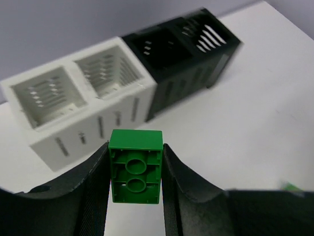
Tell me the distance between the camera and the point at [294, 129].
~19.4 in
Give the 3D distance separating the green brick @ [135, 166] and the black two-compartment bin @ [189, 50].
~11.1 in
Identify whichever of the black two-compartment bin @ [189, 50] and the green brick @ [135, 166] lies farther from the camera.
the black two-compartment bin
